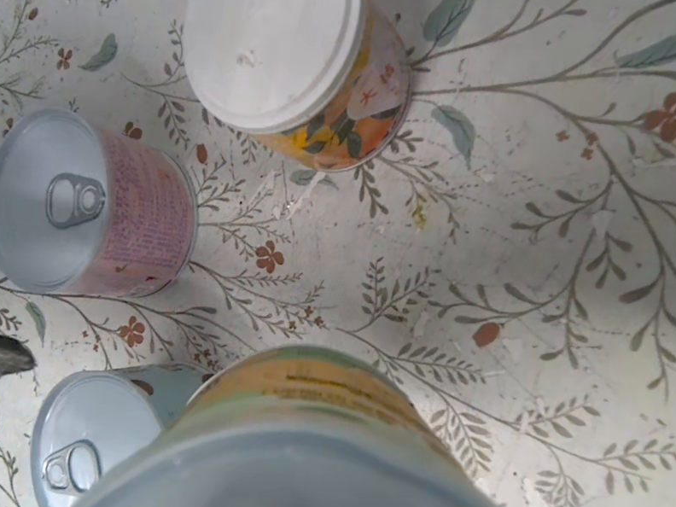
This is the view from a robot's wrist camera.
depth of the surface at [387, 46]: 0.211 metres
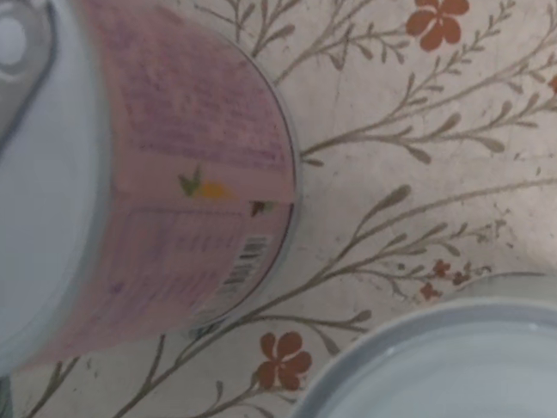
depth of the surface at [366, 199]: 0.145 metres
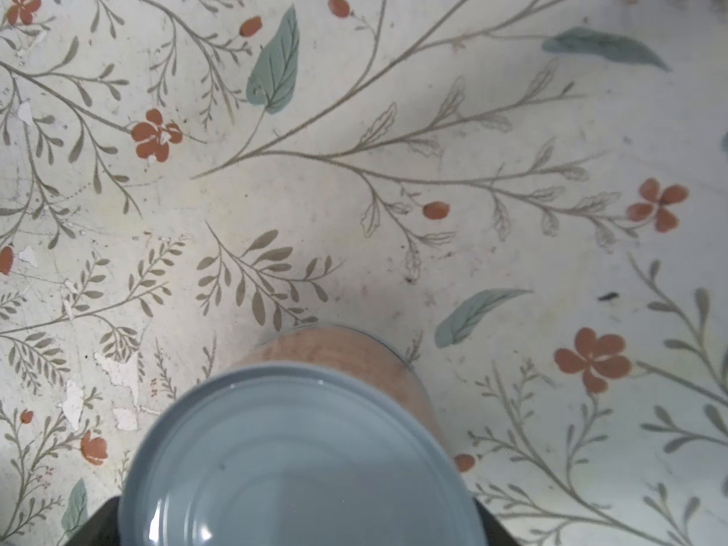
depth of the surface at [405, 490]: 0.074 metres
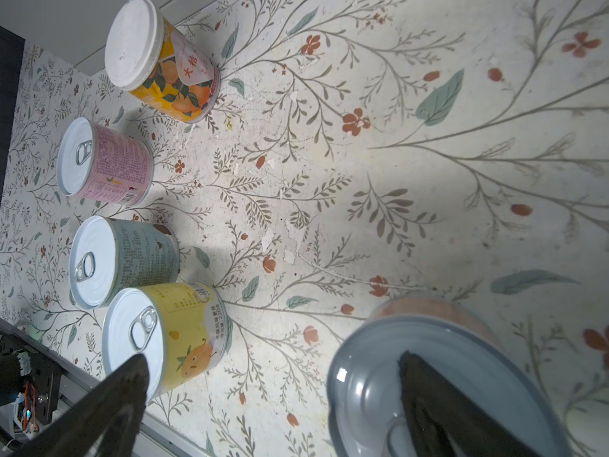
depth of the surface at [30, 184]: 0.413 metres
